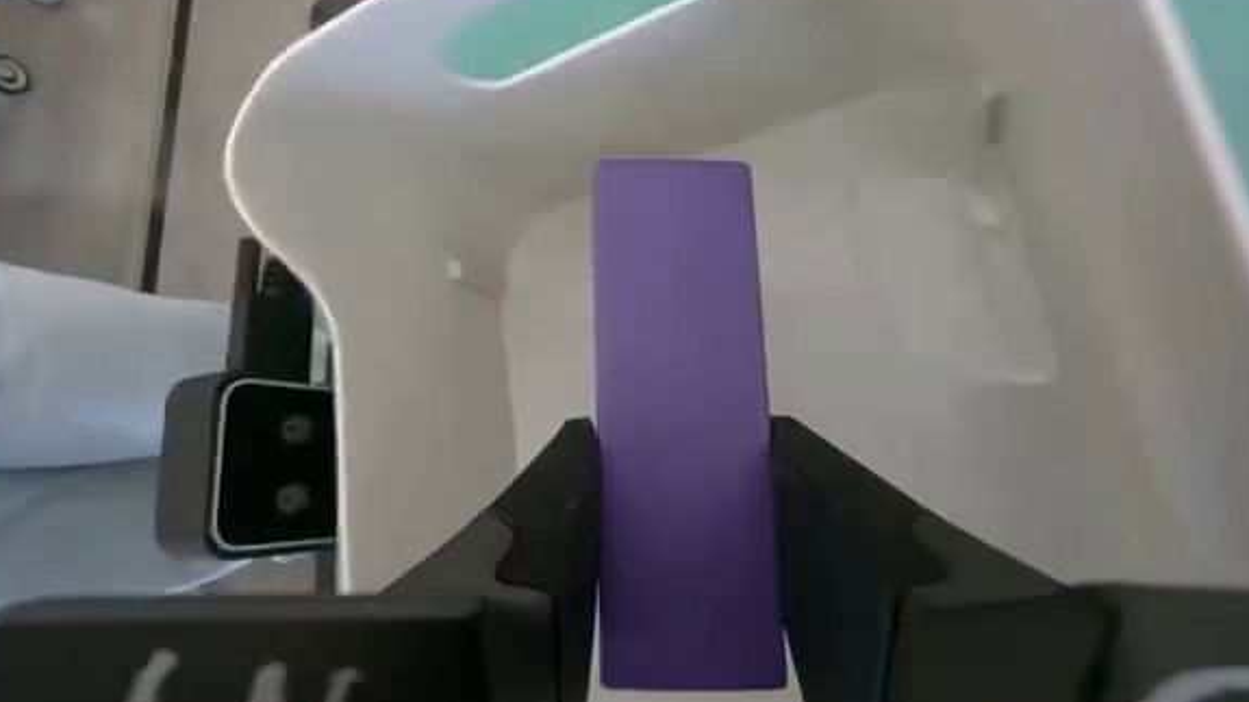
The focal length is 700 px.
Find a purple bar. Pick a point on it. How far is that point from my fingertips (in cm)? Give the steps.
Where the fingertips would meet: pixel (672, 449), depth ≈ 10.9 cm
Purple bar: pixel (689, 557), depth ≈ 9.6 cm
Forward = object depth − fingertip depth = 9.6 − 10.9 = -1.3 cm
Right of the fingertips ≈ 0.1 cm
Down from the fingertips ≈ 1.3 cm
Straight-line distance = √(forward² + right² + down²) = √((-1.3)² + 0.1² + 1.3²) = 1.8 cm
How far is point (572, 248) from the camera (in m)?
0.184
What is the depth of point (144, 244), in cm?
179.4
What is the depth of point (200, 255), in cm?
166.1
